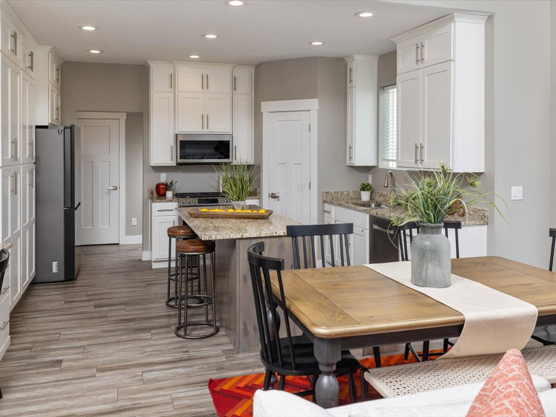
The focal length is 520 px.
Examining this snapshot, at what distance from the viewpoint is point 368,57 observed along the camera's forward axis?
19.5 feet

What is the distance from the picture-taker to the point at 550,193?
4299mm

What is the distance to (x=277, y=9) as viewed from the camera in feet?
13.5

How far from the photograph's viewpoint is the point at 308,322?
6.05ft

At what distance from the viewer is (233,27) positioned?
4719mm

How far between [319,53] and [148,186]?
2787mm

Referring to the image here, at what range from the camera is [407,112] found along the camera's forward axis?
487 cm

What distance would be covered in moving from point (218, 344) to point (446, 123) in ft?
8.41

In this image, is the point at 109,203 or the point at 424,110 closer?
the point at 424,110

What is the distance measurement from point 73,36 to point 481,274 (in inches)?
176

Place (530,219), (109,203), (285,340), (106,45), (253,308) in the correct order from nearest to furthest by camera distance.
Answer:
(285,340) < (253,308) < (530,219) < (106,45) < (109,203)

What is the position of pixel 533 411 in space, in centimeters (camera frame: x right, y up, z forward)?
(41, -33, 83)

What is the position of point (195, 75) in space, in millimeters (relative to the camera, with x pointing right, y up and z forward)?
(-1033, 1671, 6479)

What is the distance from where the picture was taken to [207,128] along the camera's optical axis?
6618mm

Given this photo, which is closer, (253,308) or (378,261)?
(253,308)

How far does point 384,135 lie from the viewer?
19.6ft

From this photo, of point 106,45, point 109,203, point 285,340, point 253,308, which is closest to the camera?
point 285,340

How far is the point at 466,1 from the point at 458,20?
0.52ft

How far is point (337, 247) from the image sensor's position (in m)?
5.72

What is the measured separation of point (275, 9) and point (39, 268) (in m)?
3.64

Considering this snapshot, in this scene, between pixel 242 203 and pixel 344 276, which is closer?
pixel 344 276

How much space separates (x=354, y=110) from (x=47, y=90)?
133 inches

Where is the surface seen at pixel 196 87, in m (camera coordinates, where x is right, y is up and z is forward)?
(-1.03, 1.53, 6.51)
